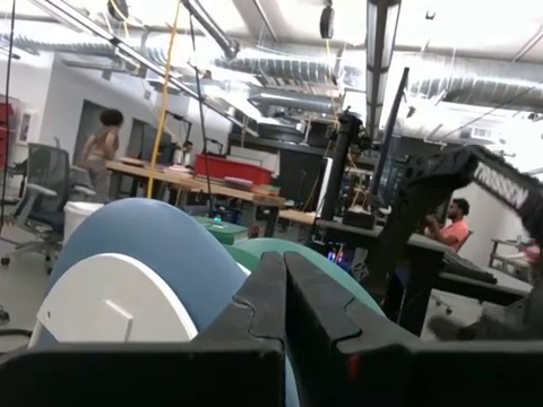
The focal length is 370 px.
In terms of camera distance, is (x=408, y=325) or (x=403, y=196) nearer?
(x=403, y=196)

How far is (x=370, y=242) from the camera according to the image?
1148 mm

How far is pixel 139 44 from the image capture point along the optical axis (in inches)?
167.00

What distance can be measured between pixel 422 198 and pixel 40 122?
5.154 metres

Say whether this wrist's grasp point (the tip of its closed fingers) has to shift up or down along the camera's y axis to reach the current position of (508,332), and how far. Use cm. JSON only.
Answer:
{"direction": "down", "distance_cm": 11.7}

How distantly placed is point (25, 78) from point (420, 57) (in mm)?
4790

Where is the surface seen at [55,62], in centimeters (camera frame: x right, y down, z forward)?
(-282.1, -184.3, 462.9)

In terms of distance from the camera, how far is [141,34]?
423.1 centimetres

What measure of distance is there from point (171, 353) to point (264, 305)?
0.038 metres

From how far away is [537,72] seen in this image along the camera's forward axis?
11.983 ft

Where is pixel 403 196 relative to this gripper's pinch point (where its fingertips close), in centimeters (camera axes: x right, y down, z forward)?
(22.8, -3.3, 55.2)

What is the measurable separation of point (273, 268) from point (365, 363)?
4.1cm

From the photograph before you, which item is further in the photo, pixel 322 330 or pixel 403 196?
pixel 403 196

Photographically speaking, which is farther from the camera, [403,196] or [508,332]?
[403,196]

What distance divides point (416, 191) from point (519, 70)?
3.979m

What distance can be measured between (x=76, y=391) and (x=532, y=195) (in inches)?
21.70

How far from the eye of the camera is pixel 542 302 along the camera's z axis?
0.430 m

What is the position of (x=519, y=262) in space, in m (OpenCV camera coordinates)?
(2.003, 0.481, 3.037)

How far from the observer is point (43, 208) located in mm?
2533

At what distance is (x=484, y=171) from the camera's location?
54.1 cm

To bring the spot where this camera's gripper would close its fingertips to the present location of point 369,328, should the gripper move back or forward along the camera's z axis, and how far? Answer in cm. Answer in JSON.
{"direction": "back", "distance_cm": 4.7}

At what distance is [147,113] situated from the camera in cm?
523.9

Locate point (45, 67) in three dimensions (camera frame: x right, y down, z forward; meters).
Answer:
(-2.939, -1.775, 4.597)

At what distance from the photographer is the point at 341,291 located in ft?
0.257

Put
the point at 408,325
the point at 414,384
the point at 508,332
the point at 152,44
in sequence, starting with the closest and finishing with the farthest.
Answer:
the point at 414,384 < the point at 508,332 < the point at 408,325 < the point at 152,44

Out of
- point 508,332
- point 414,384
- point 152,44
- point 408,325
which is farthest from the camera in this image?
point 152,44

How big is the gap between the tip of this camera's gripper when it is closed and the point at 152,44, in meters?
4.762
